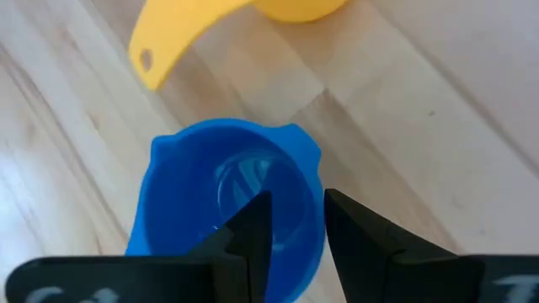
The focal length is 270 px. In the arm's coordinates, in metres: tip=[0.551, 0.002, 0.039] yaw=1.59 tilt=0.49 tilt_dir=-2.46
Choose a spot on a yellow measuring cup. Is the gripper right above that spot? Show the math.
Yellow measuring cup: pixel (173, 21)
Going straight down, the gripper lands at: (311, 193)
Error right in the image ≈ -0.052 m
Error up in the image ≈ 0.077 m
Image right, in the arm's axes = (cos(yaw), sin(yaw)) = (cos(1.59), sin(1.59)) = (-0.019, 1.000)
Image up, in the arm's axes = (-sin(yaw), cos(yaw)) = (-1.000, -0.019)
Move = error right × image right + error up × image up = -0.052 × (-0.019, 1.000) + 0.077 × (-1.000, -0.019) = (-0.076, -0.053) m
Goal = tip + move = (0.551, 0.002) + (-0.076, -0.053) = (0.475, -0.051) m
Length of the move = √((-0.076)² + (-0.053)²) = 0.093 m
Lined up (within 0.02 m)? 0.093 ≥ 0.02, so no
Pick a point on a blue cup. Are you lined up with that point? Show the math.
Blue cup: pixel (231, 158)
Going straight down, the gripper lands at: (311, 193)
Error right in the image ≈ -0.041 m
Error up in the image ≈ 0.018 m
Image right, in the arm's axes = (cos(yaw), sin(yaw)) = (cos(1.59), sin(1.59)) = (-0.019, 1.000)
Image up, in the arm's axes = (-sin(yaw), cos(yaw)) = (-1.000, -0.019)
Move = error right × image right + error up × image up = -0.041 × (-0.019, 1.000) + 0.018 × (-1.000, -0.019) = (-0.017, -0.041) m
Goal = tip + move = (0.551, 0.002) + (-0.017, -0.041) = (0.534, -0.039) m
Length of the move = √((-0.017)² + (-0.041)²) = 0.044 m
Lined up (within 0.02 m)? 0.044 ≥ 0.02, so no
